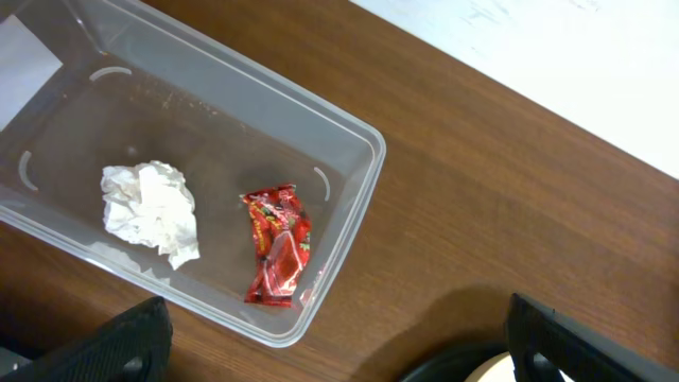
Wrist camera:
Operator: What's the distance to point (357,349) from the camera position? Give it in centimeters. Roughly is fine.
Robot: About 34 cm.
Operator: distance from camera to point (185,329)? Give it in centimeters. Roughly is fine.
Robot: That's 31 cm.
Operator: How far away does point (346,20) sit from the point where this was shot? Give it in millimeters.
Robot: 432 mm from the camera.
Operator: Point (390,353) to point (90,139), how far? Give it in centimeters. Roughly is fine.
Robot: Looks like 36 cm.
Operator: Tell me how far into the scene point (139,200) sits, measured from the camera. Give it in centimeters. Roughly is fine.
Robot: Approximately 30 cm.
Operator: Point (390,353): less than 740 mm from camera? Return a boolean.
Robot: True
